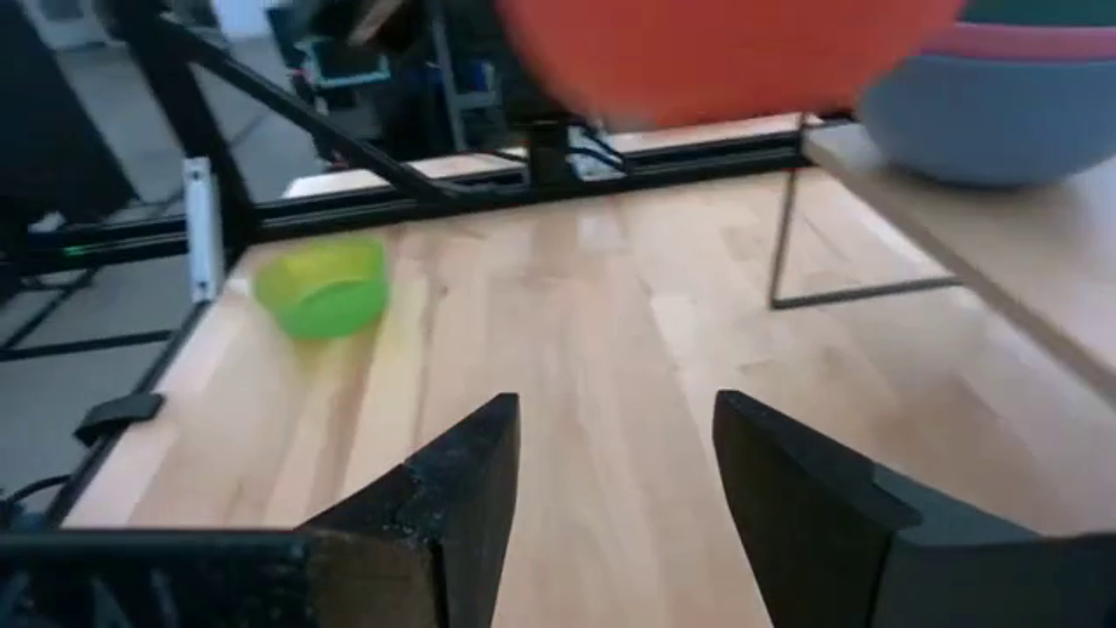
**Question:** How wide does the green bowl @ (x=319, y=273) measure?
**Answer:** 10.6 cm

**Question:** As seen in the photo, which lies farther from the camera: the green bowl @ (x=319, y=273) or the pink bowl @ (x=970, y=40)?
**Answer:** the green bowl

